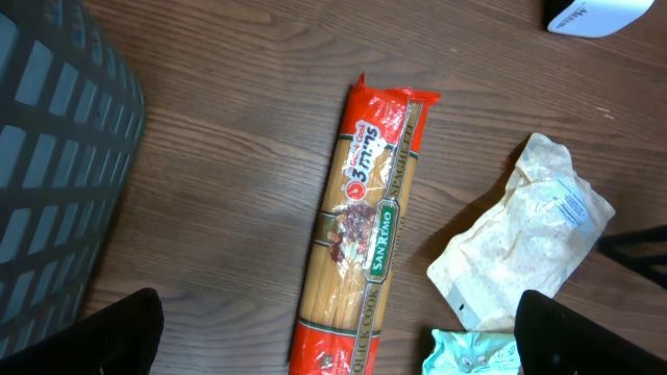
Find the gripper displacement, left-right and up-down in the camera view, that aligns it with the pale green packet at column 469, row 352.
=> right by 13.7 centimeters, down by 22.7 centimeters
